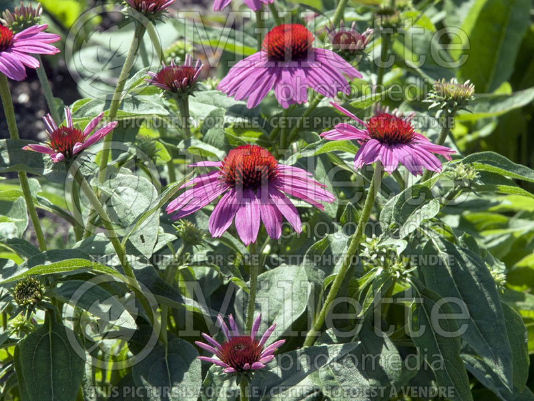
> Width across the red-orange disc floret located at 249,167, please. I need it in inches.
About 1.3 inches
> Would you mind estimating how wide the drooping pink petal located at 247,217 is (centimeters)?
About 1.3 centimeters
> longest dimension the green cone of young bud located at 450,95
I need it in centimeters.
About 3.2 centimeters
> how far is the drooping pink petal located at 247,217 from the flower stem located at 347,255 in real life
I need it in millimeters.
About 64 millimeters
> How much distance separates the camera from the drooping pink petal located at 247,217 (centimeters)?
About 51.8 centimeters
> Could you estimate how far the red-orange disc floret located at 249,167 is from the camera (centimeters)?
About 53.5 centimeters
